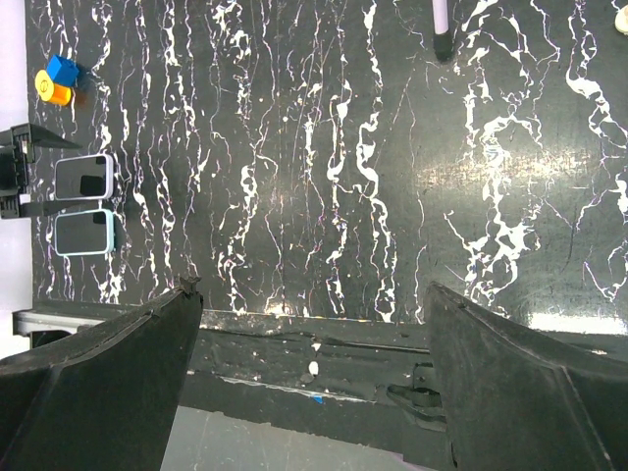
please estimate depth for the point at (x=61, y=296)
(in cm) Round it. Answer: Around 72 cm
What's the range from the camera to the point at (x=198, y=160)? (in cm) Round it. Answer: Around 57 cm
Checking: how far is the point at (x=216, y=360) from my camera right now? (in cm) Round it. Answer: Around 56 cm
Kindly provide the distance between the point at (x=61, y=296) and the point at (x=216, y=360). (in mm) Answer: Around 381 mm
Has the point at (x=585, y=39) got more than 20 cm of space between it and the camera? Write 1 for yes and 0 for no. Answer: 1
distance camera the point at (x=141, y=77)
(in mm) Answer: Around 619 mm
